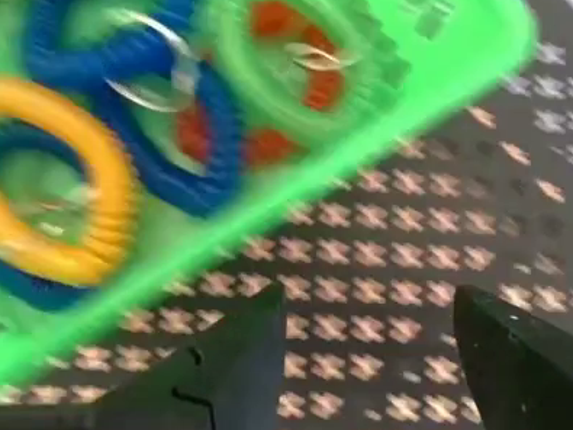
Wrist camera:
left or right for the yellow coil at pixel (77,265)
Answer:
left
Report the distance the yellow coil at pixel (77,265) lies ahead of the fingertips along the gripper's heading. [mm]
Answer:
around 11 millimeters
